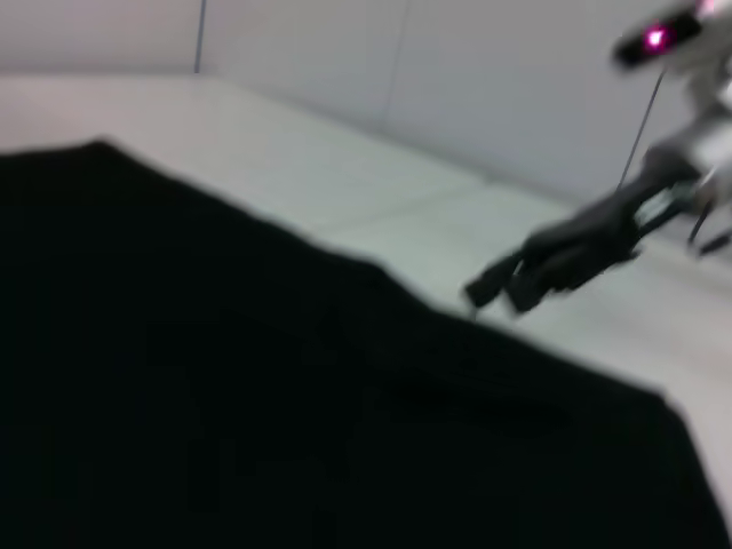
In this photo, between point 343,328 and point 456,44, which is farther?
point 456,44

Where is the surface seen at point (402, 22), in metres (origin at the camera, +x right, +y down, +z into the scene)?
(0.065, -0.382, 1.044)

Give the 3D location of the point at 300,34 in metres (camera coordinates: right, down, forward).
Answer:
(-0.095, -0.399, 1.146)

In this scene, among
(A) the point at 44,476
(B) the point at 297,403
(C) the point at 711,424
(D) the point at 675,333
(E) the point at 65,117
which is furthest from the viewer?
(E) the point at 65,117

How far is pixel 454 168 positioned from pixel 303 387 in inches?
26.71

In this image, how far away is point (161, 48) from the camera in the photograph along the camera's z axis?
1.16 meters

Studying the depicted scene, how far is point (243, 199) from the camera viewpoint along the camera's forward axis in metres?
0.74

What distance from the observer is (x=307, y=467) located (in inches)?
14.75

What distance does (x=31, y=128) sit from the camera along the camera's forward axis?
0.79 m

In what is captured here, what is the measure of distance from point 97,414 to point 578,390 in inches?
12.84

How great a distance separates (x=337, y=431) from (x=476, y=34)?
74.5 cm

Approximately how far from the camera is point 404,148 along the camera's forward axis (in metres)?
1.10

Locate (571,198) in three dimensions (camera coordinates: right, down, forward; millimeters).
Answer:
(297, -111, 976)

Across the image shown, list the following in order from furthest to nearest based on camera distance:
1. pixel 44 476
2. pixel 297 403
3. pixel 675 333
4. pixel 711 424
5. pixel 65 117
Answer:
pixel 65 117 → pixel 675 333 → pixel 711 424 → pixel 297 403 → pixel 44 476

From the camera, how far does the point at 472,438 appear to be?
1.409 feet

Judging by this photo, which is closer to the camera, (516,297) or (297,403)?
(297,403)

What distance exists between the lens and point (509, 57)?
971 millimetres

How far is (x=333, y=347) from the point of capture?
492mm

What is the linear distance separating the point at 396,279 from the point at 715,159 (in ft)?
0.87

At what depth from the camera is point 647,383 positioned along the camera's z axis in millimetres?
550

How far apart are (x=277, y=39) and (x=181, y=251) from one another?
699 millimetres

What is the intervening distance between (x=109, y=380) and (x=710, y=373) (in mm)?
477

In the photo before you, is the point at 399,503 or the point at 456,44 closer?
the point at 399,503
